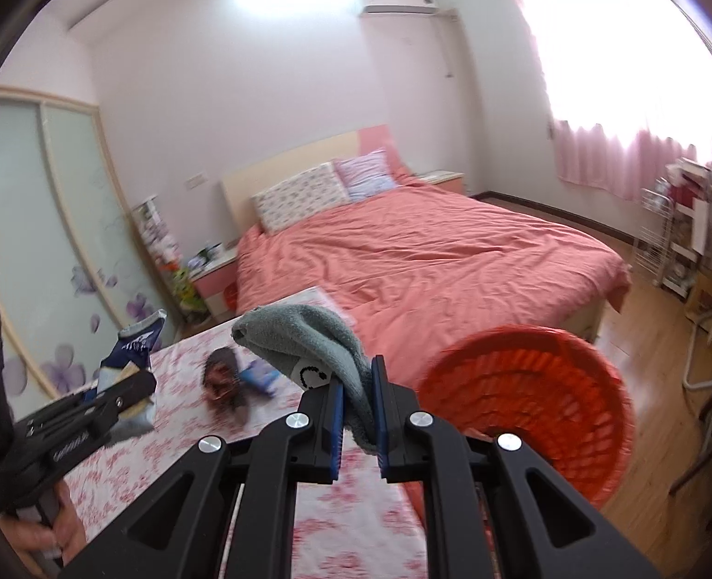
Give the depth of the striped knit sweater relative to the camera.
not visible

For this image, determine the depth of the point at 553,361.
0.304 metres

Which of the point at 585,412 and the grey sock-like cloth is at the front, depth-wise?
the grey sock-like cloth

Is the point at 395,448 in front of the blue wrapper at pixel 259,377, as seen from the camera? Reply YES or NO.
YES

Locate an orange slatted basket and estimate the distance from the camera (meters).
546,387, 0.325 metres

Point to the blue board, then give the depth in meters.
not visible

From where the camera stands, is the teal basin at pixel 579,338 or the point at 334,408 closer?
no teal basin in this image

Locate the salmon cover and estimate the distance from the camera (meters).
430,257, 1.103 metres

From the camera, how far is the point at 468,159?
2.675 metres

